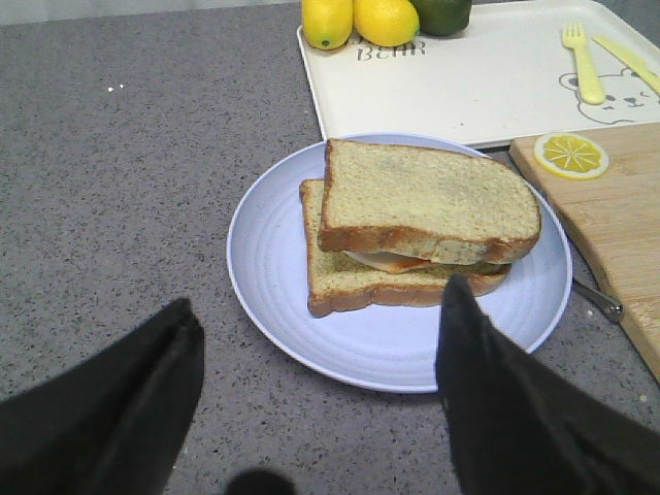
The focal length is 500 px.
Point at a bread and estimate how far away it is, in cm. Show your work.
Pixel: (427, 203)
Opposite edges: (324, 193), (540, 216)
Span in the image = sqrt((540 - 324)**2 + (216 - 193)**2) = 217 px
True span ~ 13.8 cm
Depth = focal length * true span / span in the image = 500 * 13.8 / 217 = 31.8 cm
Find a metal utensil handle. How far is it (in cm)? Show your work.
Pixel: (605, 303)
Opposite edges: (581, 281), (621, 317)
Span in the image = sqrt((621 - 581)**2 + (317 - 281)**2) = 54 px
True span ~ 3.3 cm
Depth = focal length * true span / span in the image = 500 * 3.3 / 54 = 30.6 cm
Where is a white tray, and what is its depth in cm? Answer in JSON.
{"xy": [485, 87], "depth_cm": 51.7}
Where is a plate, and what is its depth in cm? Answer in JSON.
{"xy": [376, 348], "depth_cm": 31.1}
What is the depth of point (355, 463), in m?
0.269
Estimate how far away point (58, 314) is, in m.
0.339
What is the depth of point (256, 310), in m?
0.302
